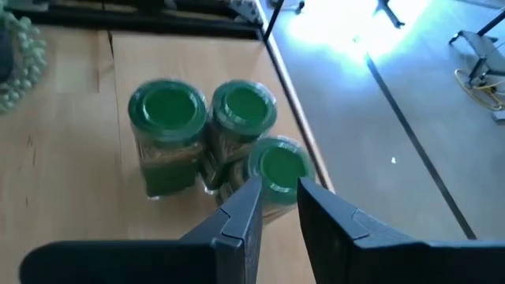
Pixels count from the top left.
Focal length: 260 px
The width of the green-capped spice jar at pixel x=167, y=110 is 4.0 centimetres.
